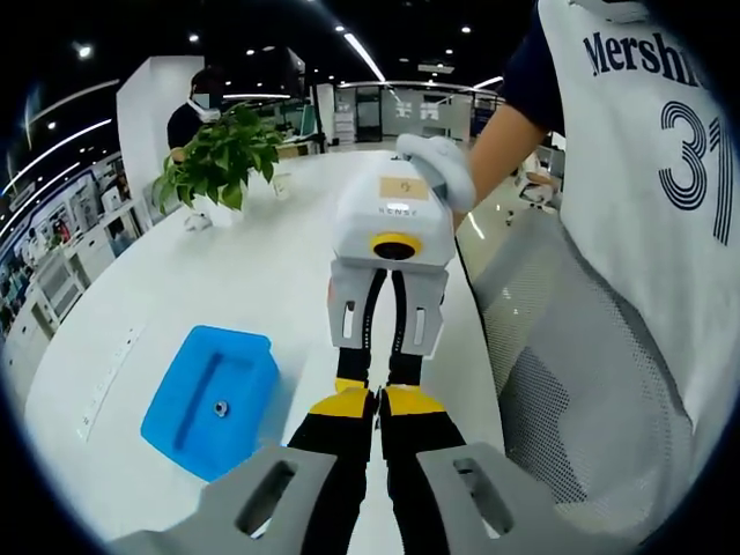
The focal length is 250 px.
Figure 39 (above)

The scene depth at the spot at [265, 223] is 60.7 cm.
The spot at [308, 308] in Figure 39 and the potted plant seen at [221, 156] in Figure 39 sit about 41.9 cm from each other.
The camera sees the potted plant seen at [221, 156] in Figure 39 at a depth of 42.9 cm.
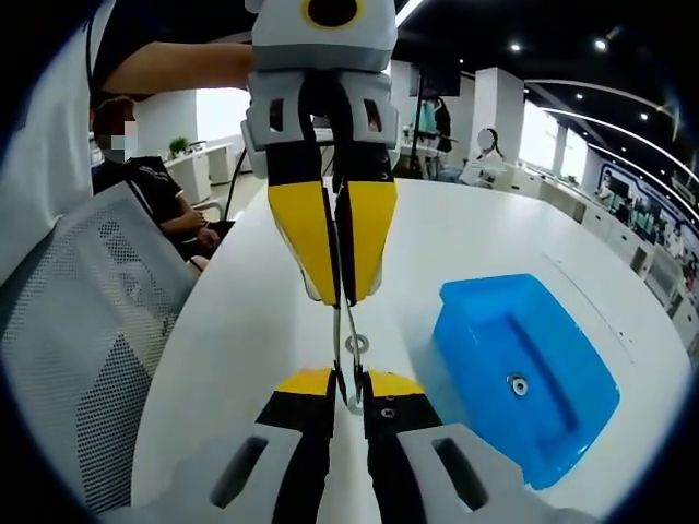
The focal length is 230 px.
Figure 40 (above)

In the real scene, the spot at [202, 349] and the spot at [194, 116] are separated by 491.0 cm, point to point.
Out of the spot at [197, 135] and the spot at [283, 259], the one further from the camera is the spot at [197, 135].
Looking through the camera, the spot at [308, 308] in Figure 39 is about 35.1 cm away.
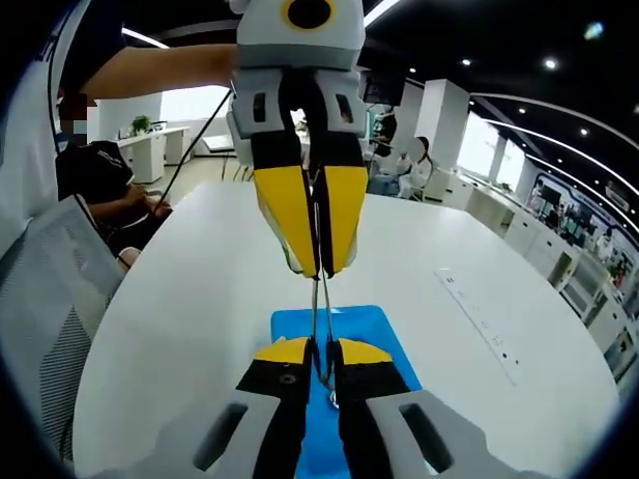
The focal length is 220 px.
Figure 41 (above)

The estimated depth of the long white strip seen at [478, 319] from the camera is 29.4 cm.
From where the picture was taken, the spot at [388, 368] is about 7.2 cm away.
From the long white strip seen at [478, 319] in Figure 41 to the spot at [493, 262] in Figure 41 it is 32.1 cm.
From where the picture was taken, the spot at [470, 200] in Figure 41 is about 239.6 cm away.
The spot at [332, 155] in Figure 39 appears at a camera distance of 147.1 cm.
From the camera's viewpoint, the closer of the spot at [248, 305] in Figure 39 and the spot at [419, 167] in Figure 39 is the spot at [419, 167] in Figure 39.
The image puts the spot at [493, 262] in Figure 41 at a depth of 49.9 cm.
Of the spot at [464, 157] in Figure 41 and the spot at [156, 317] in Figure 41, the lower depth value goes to the spot at [156, 317] in Figure 41.
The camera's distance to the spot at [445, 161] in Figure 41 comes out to 349.5 cm.
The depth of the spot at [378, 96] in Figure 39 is 498.4 cm.
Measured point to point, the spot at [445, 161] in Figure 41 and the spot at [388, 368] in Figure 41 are 445.1 cm apart.
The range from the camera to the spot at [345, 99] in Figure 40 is 9.7 cm.
